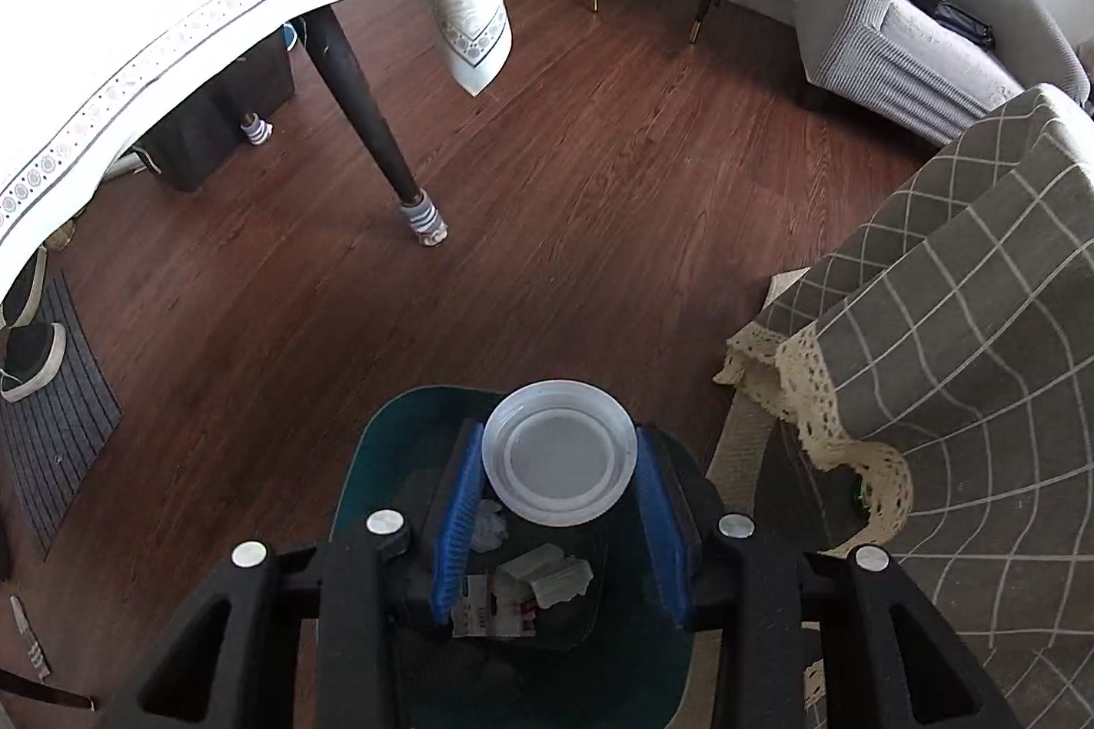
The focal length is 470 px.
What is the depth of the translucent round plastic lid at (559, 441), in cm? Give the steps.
Real size ≈ 4.0 cm
Endpoints: (559, 379), (559, 527)
Size in the image = 527 - 379 = 148 px
Depth = focal length · real size / size in the image = 470 · 4.0 / 148 = 12.7 cm
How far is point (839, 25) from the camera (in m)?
0.712
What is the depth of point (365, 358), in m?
0.603
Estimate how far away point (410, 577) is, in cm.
6.8
